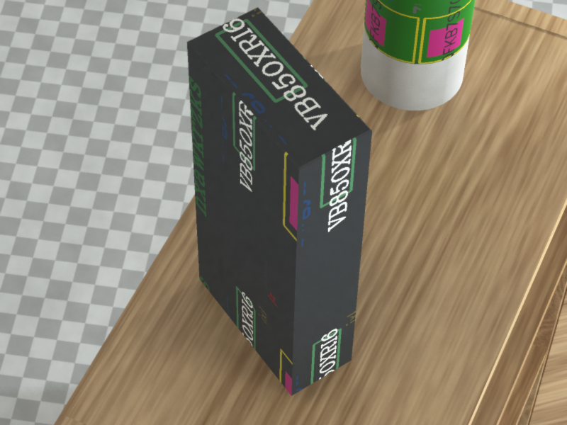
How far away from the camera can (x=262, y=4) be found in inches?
65.37

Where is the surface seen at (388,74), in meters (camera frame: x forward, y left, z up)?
(0.900, -0.059, 0.078)

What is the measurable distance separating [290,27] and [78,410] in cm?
89.8

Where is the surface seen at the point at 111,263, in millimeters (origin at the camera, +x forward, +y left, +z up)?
(1465, 157, -46)

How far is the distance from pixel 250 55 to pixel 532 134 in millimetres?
268

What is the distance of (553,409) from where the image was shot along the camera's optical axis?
1.305 m

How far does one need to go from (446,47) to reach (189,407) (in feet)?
0.805

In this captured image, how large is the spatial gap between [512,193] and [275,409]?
0.621ft

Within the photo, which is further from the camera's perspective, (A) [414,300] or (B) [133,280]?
(B) [133,280]

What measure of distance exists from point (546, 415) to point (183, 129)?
471 millimetres

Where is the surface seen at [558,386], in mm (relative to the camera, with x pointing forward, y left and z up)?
(1273, -219, -139)

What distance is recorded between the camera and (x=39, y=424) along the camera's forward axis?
1.365 meters

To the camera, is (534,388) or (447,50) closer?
(447,50)

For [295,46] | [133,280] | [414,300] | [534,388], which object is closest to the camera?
[414,300]

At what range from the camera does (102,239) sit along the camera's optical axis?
1.481m

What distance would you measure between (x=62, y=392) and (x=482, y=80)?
595mm

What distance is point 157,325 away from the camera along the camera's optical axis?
2.719 ft

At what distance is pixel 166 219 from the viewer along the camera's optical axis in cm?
149.5

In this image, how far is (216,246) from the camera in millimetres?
794

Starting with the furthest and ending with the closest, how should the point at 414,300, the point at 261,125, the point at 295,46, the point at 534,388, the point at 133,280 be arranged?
1. the point at 133,280
2. the point at 534,388
3. the point at 295,46
4. the point at 414,300
5. the point at 261,125

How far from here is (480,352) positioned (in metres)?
0.822

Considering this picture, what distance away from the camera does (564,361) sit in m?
1.242
